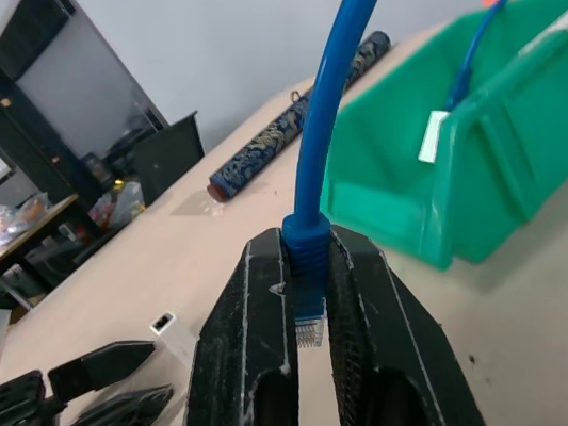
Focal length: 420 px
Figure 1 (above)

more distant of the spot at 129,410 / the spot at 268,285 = spot at 129,410
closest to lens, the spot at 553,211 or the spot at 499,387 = spot at 499,387
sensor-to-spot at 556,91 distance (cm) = 19.3
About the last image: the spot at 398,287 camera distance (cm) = 7.3
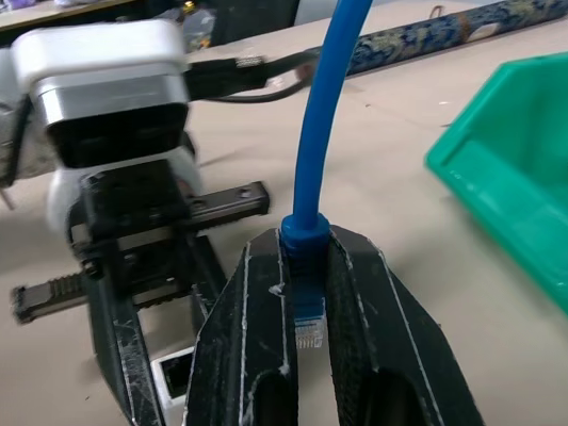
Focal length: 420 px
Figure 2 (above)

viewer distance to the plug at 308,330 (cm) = 10.1
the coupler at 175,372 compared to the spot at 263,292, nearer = spot at 263,292
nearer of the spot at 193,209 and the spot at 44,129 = spot at 44,129
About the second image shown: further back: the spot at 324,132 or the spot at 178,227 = spot at 178,227
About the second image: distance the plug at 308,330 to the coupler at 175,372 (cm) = 6.6
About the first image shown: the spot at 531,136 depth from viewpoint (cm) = 19.2
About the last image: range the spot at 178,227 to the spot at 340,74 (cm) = 9.6
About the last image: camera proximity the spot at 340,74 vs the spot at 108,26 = spot at 340,74
